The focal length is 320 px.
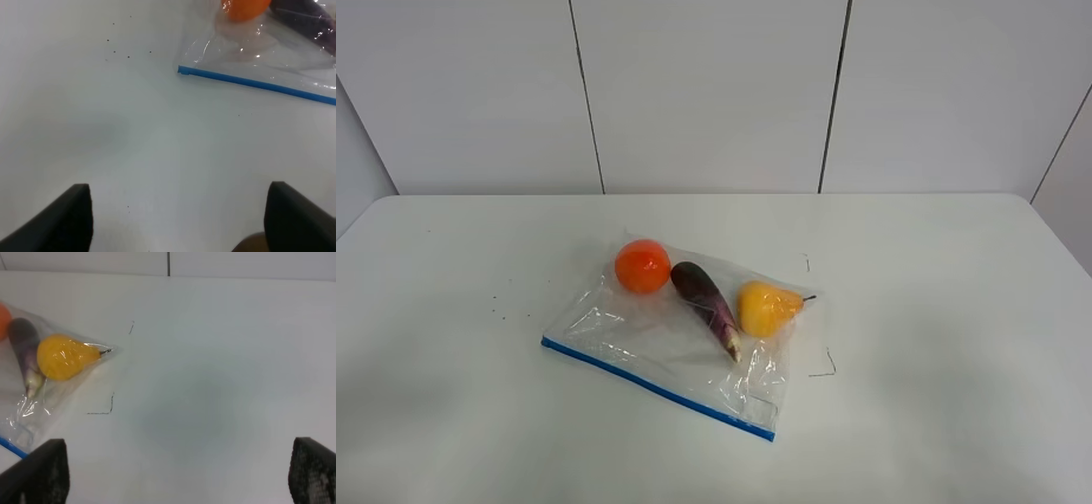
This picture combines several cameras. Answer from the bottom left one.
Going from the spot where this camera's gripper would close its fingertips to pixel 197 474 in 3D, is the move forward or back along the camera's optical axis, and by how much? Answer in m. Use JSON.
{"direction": "forward", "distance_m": 0.280}

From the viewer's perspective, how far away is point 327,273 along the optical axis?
0.672m

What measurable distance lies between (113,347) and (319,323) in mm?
375

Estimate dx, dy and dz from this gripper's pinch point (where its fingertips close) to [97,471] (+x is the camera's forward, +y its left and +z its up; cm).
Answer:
(28.3, 9.2, -8.7)

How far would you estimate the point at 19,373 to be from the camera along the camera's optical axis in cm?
51.1

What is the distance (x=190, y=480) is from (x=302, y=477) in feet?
0.973

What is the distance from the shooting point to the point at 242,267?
67.7cm

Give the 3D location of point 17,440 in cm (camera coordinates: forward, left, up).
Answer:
(43.4, 20.3, -8.3)

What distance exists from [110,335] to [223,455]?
293 mm

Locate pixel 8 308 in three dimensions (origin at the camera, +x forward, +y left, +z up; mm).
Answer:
(622, 310, 135)

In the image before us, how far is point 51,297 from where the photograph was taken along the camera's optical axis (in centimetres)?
64.5

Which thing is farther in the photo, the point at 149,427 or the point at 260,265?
the point at 260,265

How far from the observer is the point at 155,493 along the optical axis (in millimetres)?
384

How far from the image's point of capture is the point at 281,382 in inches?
19.58

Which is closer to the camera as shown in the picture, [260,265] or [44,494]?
[44,494]

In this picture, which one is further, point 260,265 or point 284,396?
point 260,265

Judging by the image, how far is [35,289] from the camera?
663 mm

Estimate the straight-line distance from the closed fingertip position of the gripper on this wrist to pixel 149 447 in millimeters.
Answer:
312

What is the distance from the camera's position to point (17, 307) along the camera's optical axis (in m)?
0.624

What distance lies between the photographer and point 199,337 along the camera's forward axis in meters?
0.566

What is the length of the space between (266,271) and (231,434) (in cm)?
40.5

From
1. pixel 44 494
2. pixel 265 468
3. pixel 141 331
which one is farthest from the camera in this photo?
pixel 141 331

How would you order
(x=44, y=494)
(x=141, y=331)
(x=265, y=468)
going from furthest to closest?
(x=141, y=331) → (x=265, y=468) → (x=44, y=494)

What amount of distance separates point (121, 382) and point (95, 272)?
33.3cm

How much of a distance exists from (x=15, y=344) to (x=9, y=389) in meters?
0.096

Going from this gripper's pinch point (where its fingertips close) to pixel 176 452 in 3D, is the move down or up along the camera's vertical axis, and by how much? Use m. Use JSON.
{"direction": "down", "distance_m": 0.068}

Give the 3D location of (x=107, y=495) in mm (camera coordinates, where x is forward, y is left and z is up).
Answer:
(383, 74, -139)
